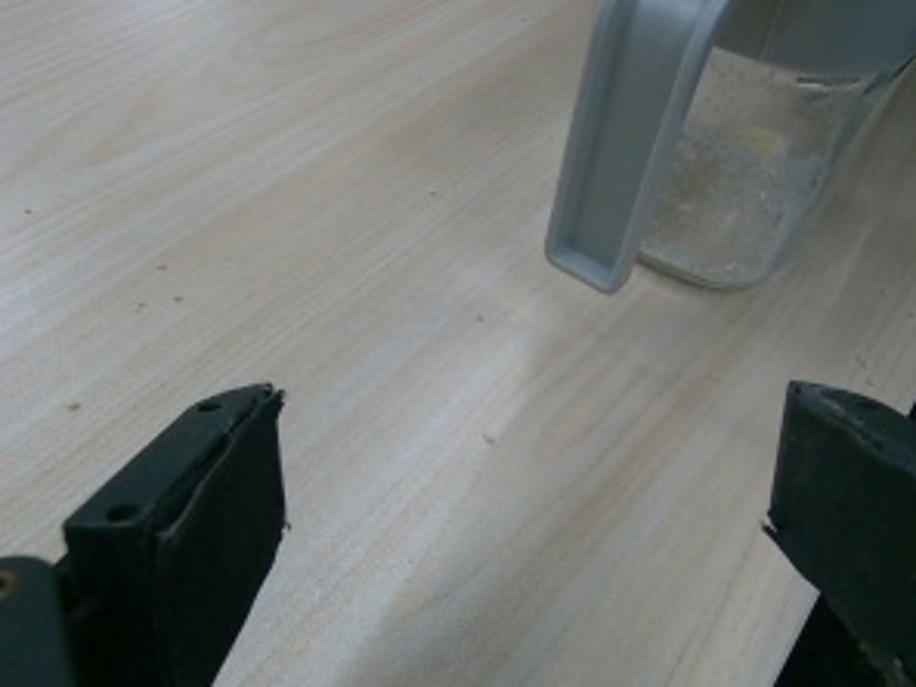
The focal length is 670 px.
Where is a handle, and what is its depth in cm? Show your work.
Position in the image: (651, 38)
Edges: (578, 114), (674, 149)
Size in pixels = √((674 - 578)² + (149 - 114)²) = 102 px
True size ≈ 2.1 cm
Depth = focal length × true size / size in pixels = 670 × 2.1 / 102 = 13.8 cm
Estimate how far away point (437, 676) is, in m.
0.134
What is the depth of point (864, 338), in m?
0.191
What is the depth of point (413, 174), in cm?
22.2
